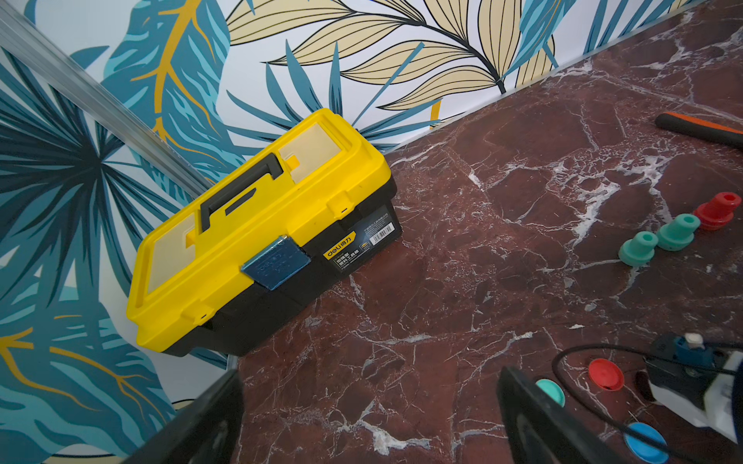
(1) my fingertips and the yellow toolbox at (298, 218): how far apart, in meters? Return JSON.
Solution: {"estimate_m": 0.240}
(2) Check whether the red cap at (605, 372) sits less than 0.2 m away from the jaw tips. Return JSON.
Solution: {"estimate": false}
